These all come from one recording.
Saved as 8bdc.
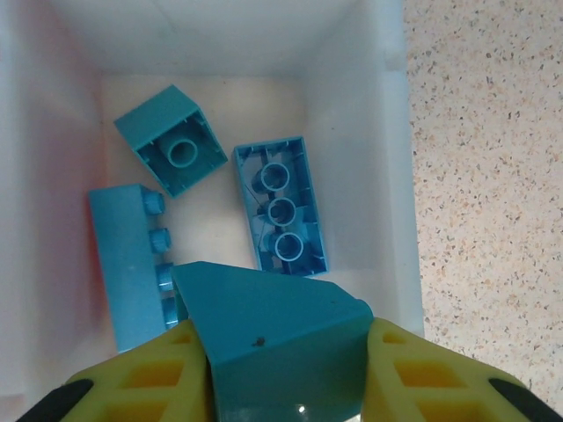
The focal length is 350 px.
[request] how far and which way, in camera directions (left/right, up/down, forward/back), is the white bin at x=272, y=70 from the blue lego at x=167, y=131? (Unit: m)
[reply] 0.043 to the right, then 0.035 up, then 0.022 forward
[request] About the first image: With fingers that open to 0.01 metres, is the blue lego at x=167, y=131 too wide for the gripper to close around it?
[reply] yep
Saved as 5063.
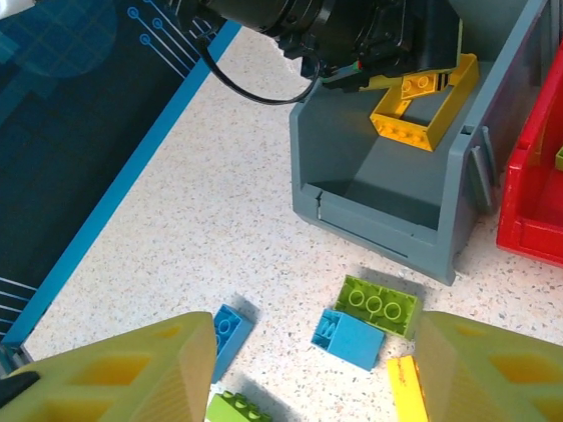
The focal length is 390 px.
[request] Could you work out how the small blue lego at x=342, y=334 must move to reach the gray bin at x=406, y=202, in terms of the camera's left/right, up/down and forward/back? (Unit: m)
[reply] 0.065 to the right, then 0.097 up, then 0.068 forward
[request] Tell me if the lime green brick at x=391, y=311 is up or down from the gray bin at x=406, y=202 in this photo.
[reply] down
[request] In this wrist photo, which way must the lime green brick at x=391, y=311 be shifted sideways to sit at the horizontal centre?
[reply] left
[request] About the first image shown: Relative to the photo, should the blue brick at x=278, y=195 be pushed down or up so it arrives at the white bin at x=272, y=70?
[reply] up
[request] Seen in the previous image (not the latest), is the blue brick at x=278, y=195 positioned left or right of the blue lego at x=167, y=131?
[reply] right
